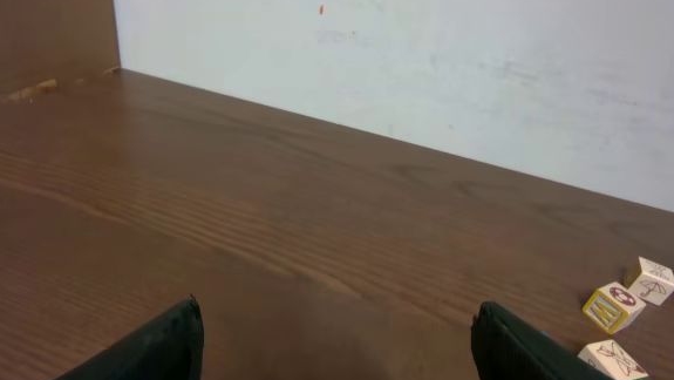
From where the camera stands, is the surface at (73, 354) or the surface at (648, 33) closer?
the surface at (73, 354)
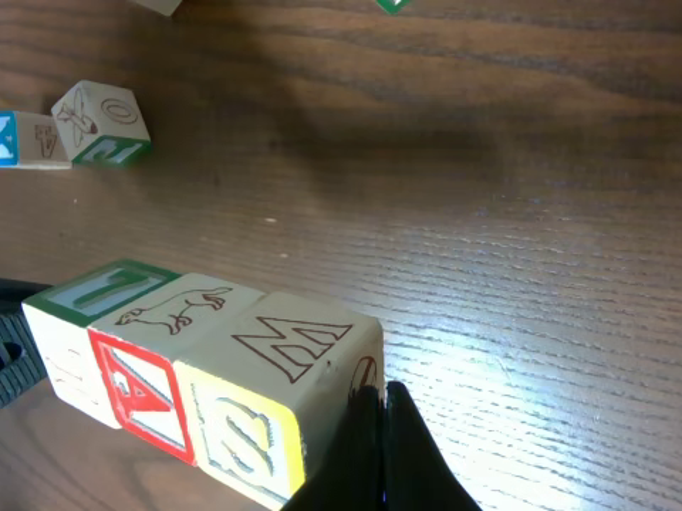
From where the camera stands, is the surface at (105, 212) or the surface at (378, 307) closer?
the surface at (378, 307)
